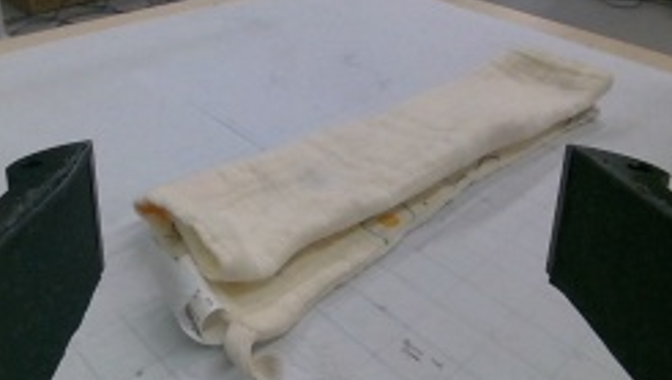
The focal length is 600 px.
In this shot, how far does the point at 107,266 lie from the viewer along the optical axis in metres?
0.24

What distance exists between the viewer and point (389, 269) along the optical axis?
25.8 centimetres

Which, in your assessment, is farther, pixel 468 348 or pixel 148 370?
pixel 468 348

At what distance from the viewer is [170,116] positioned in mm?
343

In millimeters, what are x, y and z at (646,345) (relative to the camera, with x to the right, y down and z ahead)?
(41, 21, 86)

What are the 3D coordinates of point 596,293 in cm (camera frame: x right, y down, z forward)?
(3.9, 1.6, 9.7)

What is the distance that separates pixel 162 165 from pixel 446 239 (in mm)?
145

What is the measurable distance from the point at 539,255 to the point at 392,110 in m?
0.11

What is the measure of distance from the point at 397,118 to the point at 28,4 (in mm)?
2287

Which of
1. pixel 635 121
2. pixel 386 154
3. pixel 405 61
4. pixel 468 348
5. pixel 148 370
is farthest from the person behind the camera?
pixel 405 61

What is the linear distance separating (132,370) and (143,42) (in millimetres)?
295

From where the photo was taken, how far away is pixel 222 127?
1.116ft

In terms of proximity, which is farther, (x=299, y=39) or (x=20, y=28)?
(x=20, y=28)

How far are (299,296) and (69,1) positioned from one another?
2.43 m

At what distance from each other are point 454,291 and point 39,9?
2.39 m

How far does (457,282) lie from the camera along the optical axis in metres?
0.26

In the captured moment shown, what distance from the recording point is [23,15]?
7.072 ft

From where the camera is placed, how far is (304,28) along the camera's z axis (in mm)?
486

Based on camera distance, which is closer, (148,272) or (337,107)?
(148,272)

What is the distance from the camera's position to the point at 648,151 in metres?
0.37

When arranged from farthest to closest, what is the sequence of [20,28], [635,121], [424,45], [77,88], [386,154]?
[20,28]
[424,45]
[635,121]
[77,88]
[386,154]

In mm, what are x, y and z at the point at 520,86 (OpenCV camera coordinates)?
(118, -68, 394)

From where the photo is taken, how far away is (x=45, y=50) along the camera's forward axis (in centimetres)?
39.6
